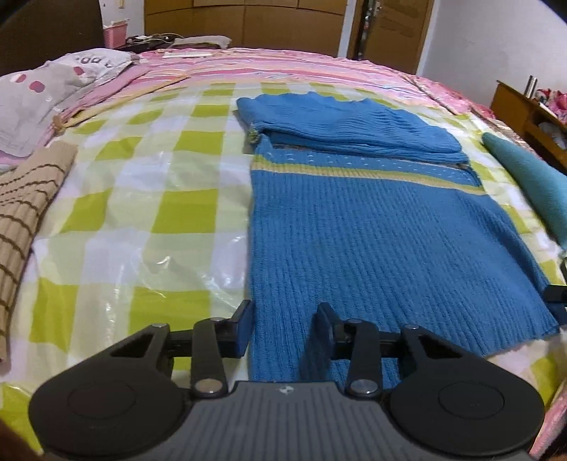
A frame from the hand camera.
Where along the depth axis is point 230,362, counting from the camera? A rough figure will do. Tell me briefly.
Depth: 138 millimetres.
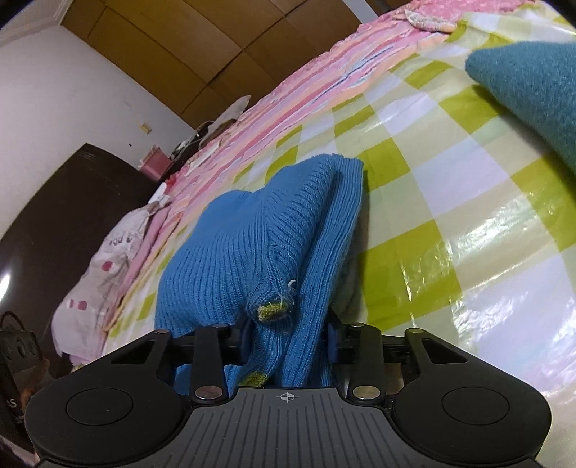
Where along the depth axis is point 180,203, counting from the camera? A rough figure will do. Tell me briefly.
Depth: 869 millimetres.
